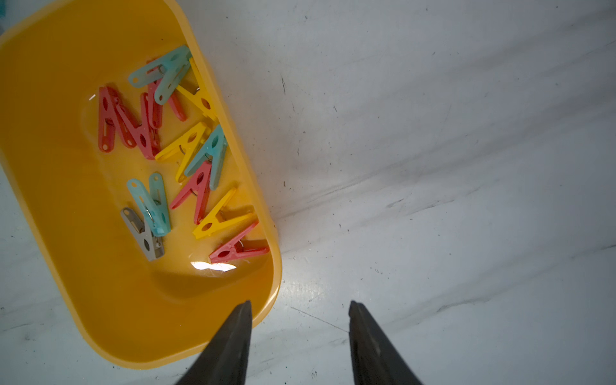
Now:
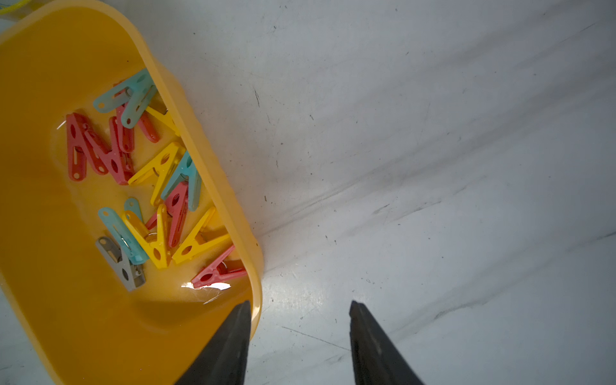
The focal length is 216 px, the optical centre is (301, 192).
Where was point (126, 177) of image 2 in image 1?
[153, 152]
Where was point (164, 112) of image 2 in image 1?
[194, 91]
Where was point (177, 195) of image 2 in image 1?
[202, 174]
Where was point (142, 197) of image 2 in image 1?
[167, 172]
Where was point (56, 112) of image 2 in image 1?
[89, 84]
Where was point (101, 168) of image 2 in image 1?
[129, 142]
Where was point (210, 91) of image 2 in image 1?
[239, 75]
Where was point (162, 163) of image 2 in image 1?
[189, 141]
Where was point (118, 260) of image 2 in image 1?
[141, 231]
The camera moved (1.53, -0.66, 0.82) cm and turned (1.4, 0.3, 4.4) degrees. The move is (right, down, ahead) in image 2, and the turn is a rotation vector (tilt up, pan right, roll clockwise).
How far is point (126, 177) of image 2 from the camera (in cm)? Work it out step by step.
Same point in image 1: (153, 152)
Lens distortion: small
Corrected for the turn = (153, 152) rotated by (-1.4, -0.3, -4.4) degrees = (149, 169)
Disparity in x = 149 - 126 = 23 px
Pixels from centre = 149 - 301 = -152 px
Depth = (focal length * move right - pixels from centre * move ahead) / disparity = (216 * 1.53 - (-152) * 0.82) / 23 = (330.48 - (-124.64)) / 23 = 455.12 / 23 = 19.8 cm
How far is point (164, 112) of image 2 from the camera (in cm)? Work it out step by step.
Same point in image 1: (194, 91)
Lens distortion: small, but non-square pixels can throw off triangulation
Depth ~ 19.4 cm
